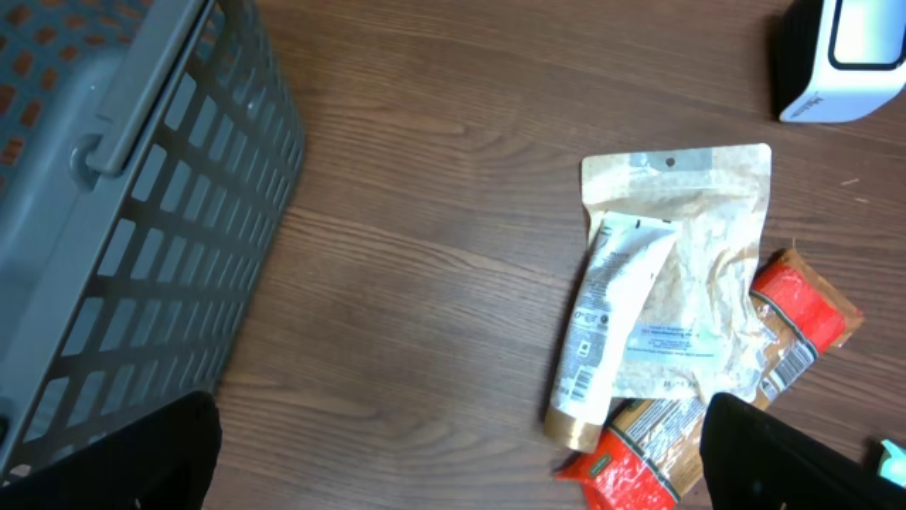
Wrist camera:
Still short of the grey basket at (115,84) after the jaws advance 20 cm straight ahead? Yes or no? no
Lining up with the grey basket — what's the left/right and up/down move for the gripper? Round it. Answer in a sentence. To line the gripper up with the grey basket, it should move 13 cm to the left and 5 cm up.
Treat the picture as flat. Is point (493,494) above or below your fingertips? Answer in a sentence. In the picture, point (493,494) is below the fingertips.
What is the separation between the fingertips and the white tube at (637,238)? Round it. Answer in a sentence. From the end effector fingertips to the white tube it is 36 cm.
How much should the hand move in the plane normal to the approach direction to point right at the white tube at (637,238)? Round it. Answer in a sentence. It's 16 cm to the right and 9 cm down in the gripper's frame.
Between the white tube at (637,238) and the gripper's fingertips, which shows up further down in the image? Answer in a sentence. The gripper's fingertips are further down in the image.
